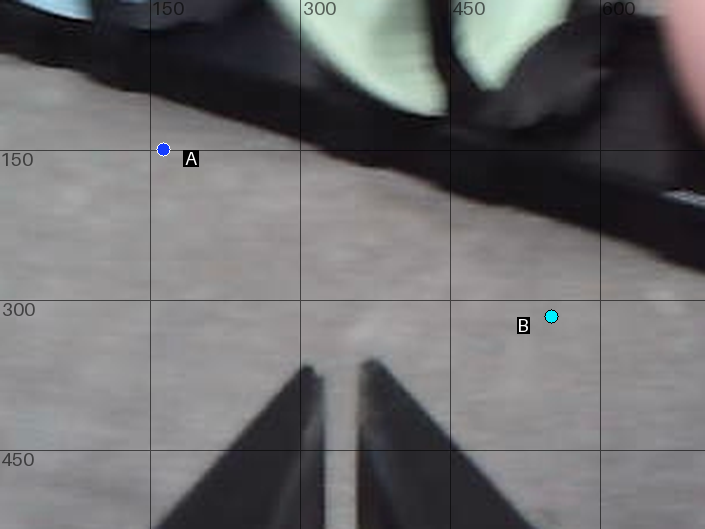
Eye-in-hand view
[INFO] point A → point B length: 16.2 centimeters
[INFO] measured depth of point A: 38.9 centimeters
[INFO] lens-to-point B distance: 30.5 centimeters
